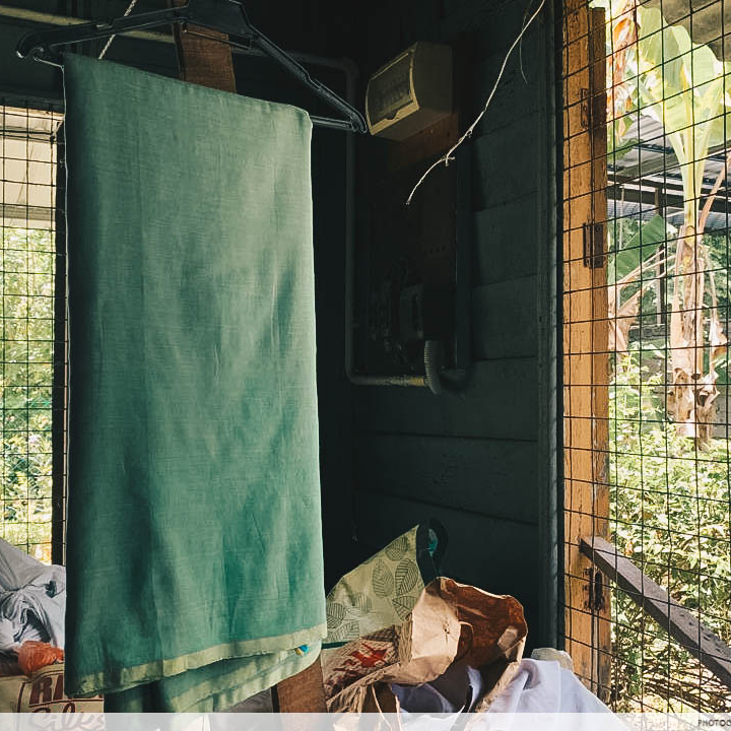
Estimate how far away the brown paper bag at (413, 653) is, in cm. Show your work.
Opposite edges: (330, 652), (523, 649)
True size: about 34.7 cm
Size in the image = sqrt((523 - 330)^2 + (652 - 649)^2) = 193 px
Focal length: about 750 px
Depth = focal length * true size / size in the image = 750 * 34.7 / 193 = 134.8 cm
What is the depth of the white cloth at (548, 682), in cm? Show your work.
Opposite edges: (487, 709), (609, 709)
True size: about 21.8 cm
Size in the image = 609 - 487 = 122 px
Depth = focal length * true size / size in the image = 750 * 21.8 / 122 = 134.0 cm
